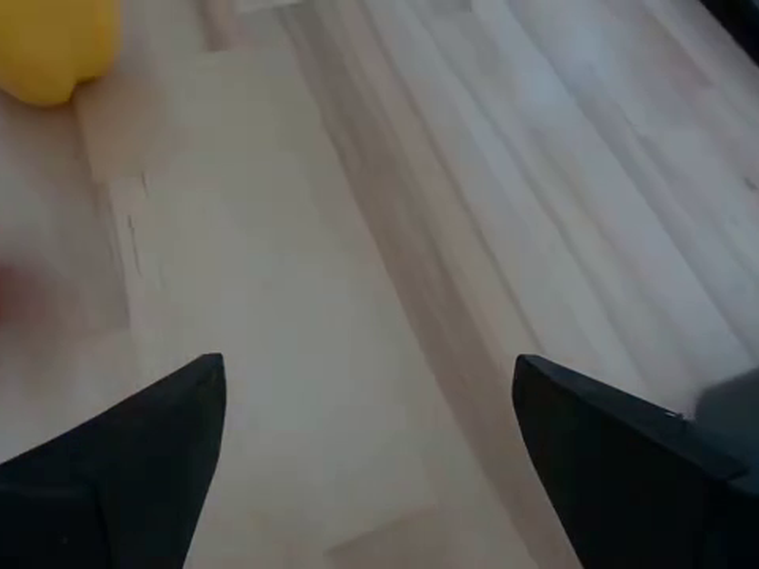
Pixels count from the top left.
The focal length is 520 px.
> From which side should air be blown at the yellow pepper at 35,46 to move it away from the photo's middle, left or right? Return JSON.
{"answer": "right"}
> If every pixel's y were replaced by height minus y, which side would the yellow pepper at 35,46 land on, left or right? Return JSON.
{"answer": "left"}
